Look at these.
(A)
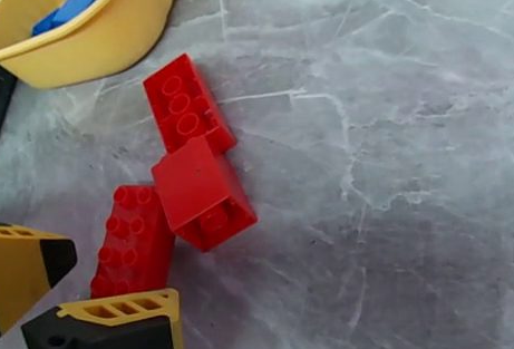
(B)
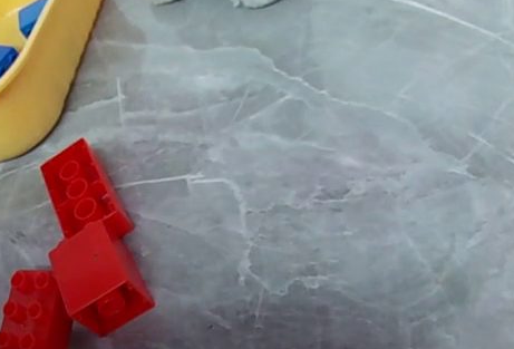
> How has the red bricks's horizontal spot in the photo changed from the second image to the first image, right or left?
Right
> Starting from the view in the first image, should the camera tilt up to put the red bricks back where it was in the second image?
Yes
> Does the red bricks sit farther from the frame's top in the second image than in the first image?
Yes
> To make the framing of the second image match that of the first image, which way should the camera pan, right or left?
Left
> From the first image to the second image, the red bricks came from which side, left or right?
Right
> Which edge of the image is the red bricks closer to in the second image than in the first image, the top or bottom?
Bottom
